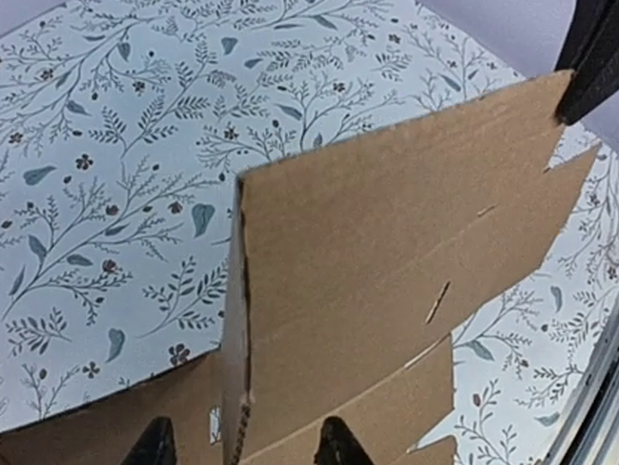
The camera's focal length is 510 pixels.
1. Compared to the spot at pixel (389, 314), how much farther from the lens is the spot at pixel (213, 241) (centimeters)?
About 24.0 cm.
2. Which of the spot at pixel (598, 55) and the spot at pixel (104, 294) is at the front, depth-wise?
The spot at pixel (598, 55).
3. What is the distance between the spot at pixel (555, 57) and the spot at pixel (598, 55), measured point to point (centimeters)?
About 58.0 cm.
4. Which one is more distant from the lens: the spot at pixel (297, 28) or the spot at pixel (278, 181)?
The spot at pixel (297, 28).
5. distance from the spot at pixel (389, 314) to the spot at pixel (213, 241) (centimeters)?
About 26.5 cm.
